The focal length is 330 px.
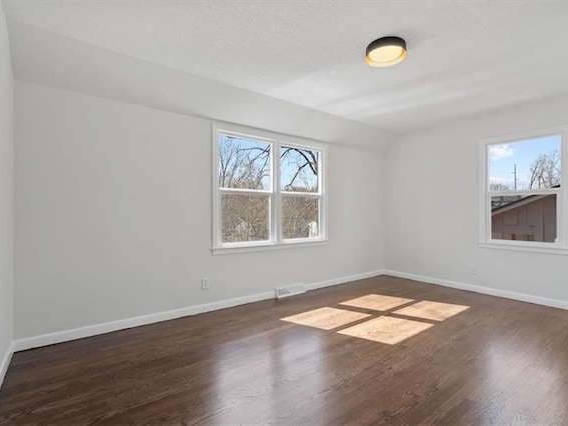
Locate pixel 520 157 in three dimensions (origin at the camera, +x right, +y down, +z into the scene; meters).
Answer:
(3.19, -0.75, 4.27)

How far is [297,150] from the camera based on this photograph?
16.2 feet

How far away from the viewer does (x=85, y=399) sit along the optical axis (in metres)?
2.14

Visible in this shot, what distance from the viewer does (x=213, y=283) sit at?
4019 millimetres

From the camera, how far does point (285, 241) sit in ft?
15.6

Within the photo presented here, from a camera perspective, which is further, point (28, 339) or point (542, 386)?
point (28, 339)

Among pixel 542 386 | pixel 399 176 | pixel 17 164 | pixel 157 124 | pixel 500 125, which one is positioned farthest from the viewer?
pixel 399 176

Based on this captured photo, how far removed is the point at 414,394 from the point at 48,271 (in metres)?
3.18

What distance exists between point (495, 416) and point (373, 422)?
717 mm

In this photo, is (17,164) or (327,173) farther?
(327,173)

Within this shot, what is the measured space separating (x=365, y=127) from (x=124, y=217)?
371 centimetres

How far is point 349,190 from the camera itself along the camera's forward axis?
18.2 ft

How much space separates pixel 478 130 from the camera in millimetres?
4626

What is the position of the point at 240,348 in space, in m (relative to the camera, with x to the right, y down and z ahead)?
(-0.38, 1.18, 2.87)

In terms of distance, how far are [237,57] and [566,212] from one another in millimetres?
4148

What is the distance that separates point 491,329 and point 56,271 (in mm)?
4198

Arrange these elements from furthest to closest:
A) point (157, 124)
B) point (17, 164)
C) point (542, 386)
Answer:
point (157, 124) → point (17, 164) → point (542, 386)

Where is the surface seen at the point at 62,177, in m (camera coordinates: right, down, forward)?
(-2.04, -0.33, 3.10)

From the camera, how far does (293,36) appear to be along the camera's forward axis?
2602mm

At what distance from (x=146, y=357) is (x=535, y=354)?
3205 millimetres

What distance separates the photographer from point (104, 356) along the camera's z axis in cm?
276

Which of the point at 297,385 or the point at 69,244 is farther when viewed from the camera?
the point at 69,244

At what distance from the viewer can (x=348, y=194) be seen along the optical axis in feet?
18.1
